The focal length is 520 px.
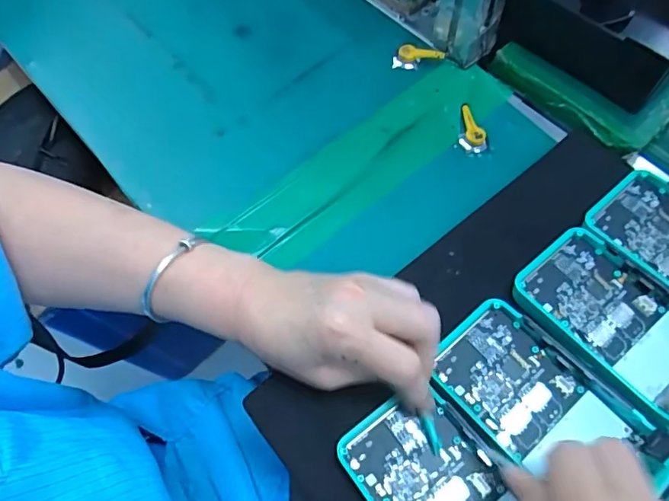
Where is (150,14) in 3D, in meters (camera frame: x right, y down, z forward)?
(-0.184, -0.235, 0.515)

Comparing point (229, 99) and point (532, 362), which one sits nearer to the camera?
point (532, 362)

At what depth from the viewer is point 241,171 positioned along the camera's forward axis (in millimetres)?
433

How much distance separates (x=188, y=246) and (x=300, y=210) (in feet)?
0.358

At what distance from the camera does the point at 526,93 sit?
1.511 ft

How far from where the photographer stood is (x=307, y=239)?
409 millimetres

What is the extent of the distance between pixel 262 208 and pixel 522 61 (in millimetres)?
265

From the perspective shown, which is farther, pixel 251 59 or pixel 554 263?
pixel 251 59

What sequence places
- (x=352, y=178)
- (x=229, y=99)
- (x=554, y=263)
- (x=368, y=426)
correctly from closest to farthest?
(x=368, y=426), (x=554, y=263), (x=352, y=178), (x=229, y=99)

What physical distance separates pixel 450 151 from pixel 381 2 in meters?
0.180

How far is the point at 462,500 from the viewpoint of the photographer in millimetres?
306

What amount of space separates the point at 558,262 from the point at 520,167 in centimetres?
9.8

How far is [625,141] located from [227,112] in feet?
1.104

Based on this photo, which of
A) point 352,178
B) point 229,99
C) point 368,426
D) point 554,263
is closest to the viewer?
point 368,426

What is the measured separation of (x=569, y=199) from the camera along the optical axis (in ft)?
1.323

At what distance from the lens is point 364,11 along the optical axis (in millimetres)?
518

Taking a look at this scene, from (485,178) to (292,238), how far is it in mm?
170

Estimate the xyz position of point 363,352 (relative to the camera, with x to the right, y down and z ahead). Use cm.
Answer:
(1.5, 5.5, 27.6)

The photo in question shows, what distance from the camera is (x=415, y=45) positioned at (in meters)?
0.488

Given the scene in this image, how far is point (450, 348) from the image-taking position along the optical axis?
344 mm

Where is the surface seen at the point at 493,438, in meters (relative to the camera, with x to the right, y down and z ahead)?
(0.098, 0.116, 0.318)

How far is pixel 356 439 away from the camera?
322 millimetres

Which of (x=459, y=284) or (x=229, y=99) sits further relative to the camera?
(x=229, y=99)
